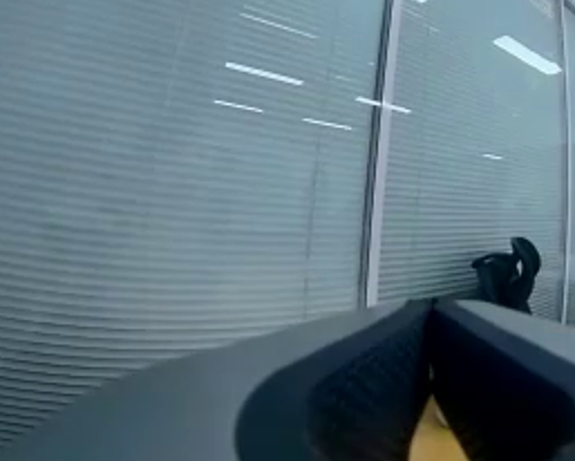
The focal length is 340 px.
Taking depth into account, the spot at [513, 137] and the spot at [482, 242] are 0.453 m apart.
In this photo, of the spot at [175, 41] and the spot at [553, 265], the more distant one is the spot at [553, 265].
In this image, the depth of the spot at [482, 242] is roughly 1.070 m.
